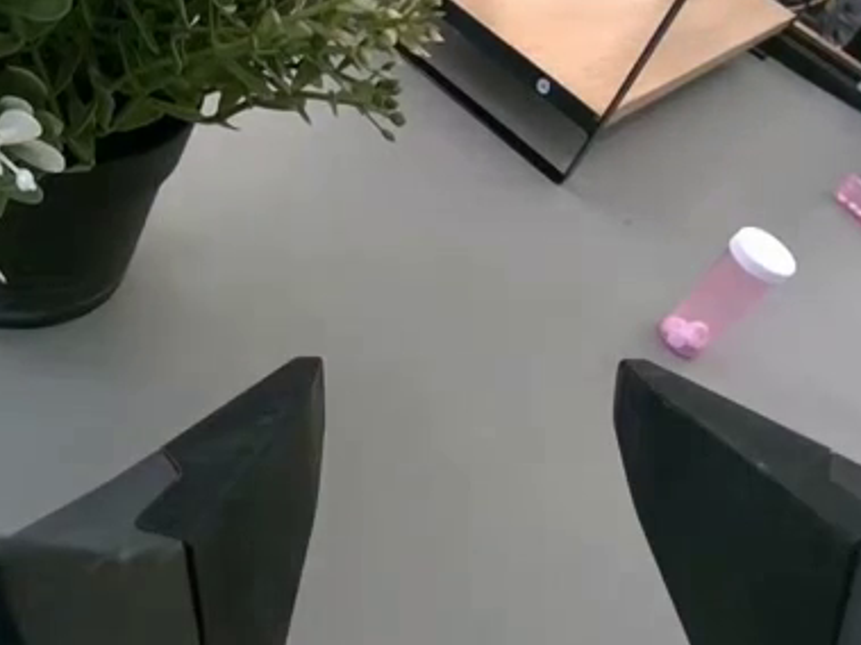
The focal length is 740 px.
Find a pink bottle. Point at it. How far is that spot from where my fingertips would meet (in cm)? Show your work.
Where the fingertips would meet: pixel (475, 390), depth ≈ 11.0 cm
Pink bottle: pixel (755, 264), depth ≈ 29.4 cm
Ahead = object depth - fingertip depth = 29.4 - 11.0 = 18.4 cm
Right of the fingertips ≈ 13.0 cm
Down from the fingertips ≈ -1.8 cm
Distance = √(ahead² + right² + down²) = √(18.4² + 13.0² + (-1.8)²) = 22.6 cm
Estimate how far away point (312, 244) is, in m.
0.299
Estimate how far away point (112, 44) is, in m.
0.150
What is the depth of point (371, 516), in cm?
23.4
